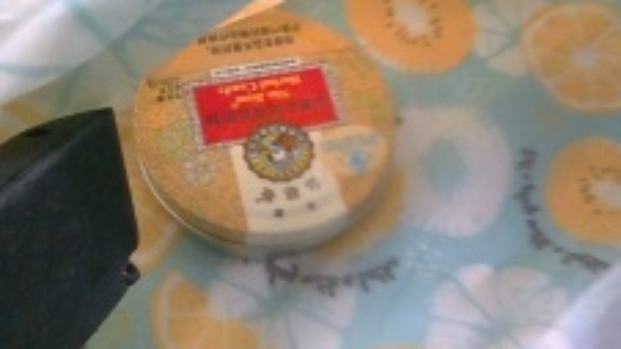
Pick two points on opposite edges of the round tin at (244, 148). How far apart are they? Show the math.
True span: about 7.0 cm
Edges: (155, 193), (383, 79)
Apparent span = sqrt((383 - 155)^2 + (193 - 79)^2) = 255 px
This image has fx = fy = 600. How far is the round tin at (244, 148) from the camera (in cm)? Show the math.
Depth = focal length * true span / apparent span = 600 * 7.0 / 255 = 16.5 cm
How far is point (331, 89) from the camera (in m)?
0.167
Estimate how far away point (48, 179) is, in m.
0.070
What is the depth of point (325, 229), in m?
0.155
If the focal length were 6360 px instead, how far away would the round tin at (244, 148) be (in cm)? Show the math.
Depth = focal length * true span / apparent span = 6360 * 7.0 / 255 = 174.6 cm
